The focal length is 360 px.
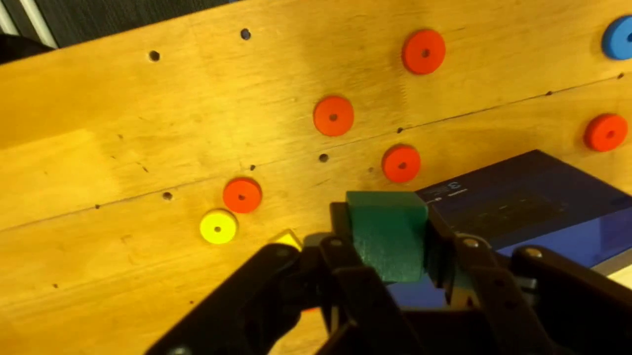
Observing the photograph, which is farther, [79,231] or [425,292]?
[79,231]

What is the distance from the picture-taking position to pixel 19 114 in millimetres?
319

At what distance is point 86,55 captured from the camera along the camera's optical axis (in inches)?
11.97

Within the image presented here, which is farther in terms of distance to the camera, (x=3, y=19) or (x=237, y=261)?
(x=3, y=19)

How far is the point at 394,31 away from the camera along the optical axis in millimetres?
312

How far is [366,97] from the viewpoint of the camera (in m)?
0.333

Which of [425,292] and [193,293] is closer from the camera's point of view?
[425,292]

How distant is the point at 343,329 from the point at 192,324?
0.037m

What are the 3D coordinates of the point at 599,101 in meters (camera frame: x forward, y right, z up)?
(0.349, 0.271, 0.076)

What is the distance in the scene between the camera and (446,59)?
32.4 centimetres

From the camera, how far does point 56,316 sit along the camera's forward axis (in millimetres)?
405

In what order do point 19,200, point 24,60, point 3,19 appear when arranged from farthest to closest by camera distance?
point 3,19 > point 19,200 > point 24,60

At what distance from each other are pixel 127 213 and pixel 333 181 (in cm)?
20.8

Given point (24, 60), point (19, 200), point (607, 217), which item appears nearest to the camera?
point (607, 217)

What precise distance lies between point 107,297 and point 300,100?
0.305 m

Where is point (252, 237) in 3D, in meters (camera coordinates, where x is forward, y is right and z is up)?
(0.382, -0.069, -0.061)

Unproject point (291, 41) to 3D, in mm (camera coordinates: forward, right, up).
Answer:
(310, -23, 118)

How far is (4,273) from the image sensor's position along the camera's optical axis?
37.9cm

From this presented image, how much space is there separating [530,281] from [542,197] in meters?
0.214

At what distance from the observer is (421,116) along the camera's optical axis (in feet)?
1.127

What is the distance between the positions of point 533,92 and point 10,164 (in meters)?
0.491

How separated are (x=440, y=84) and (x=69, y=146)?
34.5 centimetres

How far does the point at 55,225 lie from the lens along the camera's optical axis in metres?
0.362
